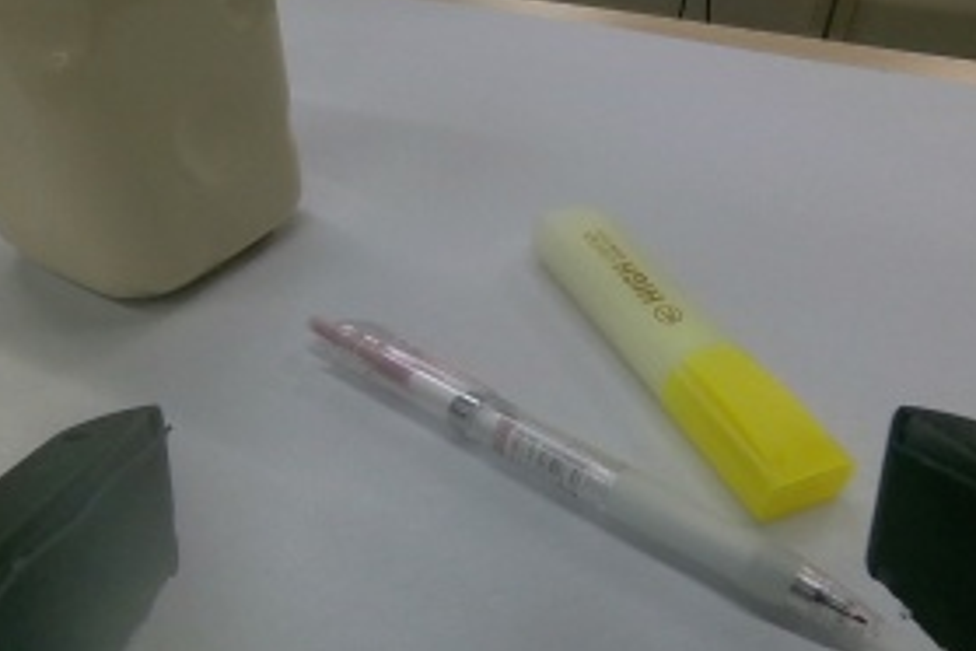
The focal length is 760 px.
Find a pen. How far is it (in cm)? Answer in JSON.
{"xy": [704, 547], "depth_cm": 15.2}
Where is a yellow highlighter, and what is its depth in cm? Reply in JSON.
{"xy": [781, 463], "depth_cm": 15.8}
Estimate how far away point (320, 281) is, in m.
0.23
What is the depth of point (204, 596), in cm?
15.3
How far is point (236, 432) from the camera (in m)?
0.19
